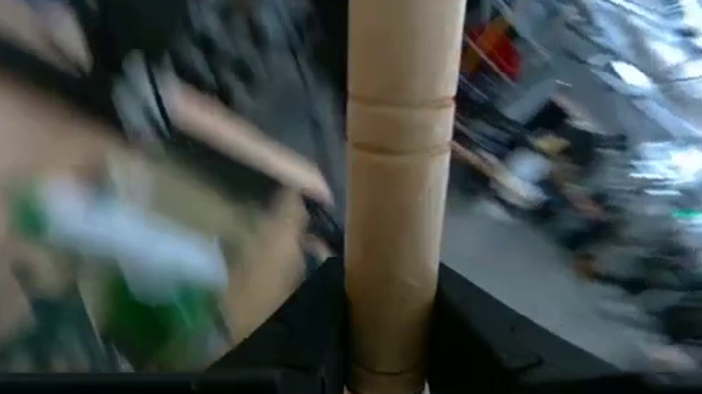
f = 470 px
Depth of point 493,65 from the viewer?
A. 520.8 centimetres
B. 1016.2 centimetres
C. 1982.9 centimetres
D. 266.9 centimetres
A

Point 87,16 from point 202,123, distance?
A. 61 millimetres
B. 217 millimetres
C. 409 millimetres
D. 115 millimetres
B

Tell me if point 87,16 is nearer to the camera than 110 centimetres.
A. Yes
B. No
A

